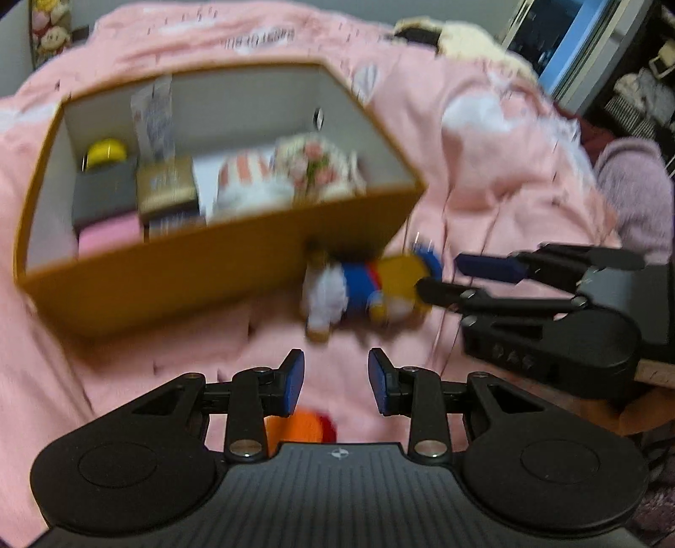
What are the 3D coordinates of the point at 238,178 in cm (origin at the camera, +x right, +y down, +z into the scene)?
(-8.3, -8.5, 24.1)

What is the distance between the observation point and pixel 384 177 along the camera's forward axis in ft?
0.869

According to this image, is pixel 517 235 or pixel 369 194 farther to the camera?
pixel 517 235

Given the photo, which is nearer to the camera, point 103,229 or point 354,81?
point 103,229

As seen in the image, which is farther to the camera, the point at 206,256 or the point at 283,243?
the point at 283,243

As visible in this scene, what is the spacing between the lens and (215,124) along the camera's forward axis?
1.022ft

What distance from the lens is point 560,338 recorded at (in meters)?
0.102

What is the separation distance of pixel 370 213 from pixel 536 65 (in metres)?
3.929

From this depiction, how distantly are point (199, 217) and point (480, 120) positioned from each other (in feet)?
1.142

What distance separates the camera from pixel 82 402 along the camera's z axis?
160 millimetres

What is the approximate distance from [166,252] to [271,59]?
24.9 cm

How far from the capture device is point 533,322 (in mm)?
117

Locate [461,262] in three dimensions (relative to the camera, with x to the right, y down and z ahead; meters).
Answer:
(0.092, -0.015, 0.226)

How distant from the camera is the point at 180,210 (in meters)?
0.251

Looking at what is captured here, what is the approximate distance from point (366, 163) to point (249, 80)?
16.2 centimetres

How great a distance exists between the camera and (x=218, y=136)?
328 mm

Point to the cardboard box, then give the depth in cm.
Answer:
(168, 274), 17.5 cm

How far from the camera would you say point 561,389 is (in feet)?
0.316
